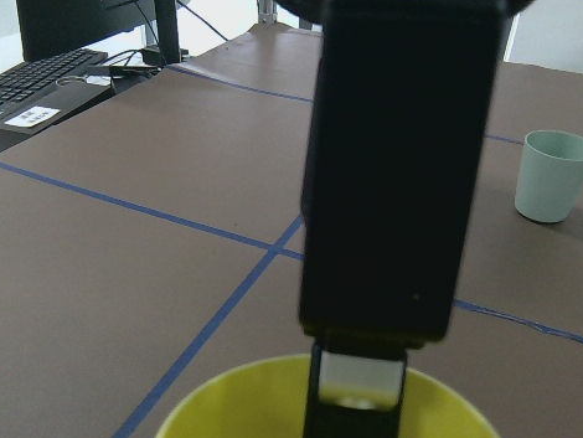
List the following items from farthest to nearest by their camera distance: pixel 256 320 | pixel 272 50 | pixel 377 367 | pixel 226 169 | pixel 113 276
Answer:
pixel 272 50 > pixel 226 169 > pixel 113 276 > pixel 256 320 > pixel 377 367

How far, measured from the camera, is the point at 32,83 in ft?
3.70

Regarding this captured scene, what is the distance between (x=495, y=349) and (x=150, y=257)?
0.33 m

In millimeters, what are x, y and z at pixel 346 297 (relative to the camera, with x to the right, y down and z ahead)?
(10, 14, 104)

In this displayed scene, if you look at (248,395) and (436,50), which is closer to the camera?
(436,50)

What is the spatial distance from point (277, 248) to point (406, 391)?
0.45 metres

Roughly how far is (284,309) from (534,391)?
0.21m

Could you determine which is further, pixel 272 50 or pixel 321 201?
pixel 272 50

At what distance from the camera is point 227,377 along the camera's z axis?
13.6 centimetres

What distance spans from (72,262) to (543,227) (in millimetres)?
502

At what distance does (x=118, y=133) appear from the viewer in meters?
0.79

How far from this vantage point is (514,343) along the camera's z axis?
48.8cm

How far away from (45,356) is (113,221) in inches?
7.77

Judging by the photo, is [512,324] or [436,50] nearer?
[436,50]

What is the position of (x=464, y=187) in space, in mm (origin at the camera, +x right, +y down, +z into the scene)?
(28, -5, 96)

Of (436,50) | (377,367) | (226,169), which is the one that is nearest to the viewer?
(436,50)

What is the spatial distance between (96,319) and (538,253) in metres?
0.44

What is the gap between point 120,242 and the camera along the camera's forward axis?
1.898ft

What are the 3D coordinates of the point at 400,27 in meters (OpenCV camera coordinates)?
(0.016, -0.029, 0.089)

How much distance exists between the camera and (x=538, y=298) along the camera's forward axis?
54.0cm

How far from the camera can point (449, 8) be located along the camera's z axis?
0.09 meters

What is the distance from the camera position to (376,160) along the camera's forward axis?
96 millimetres

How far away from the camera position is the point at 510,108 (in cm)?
95.3
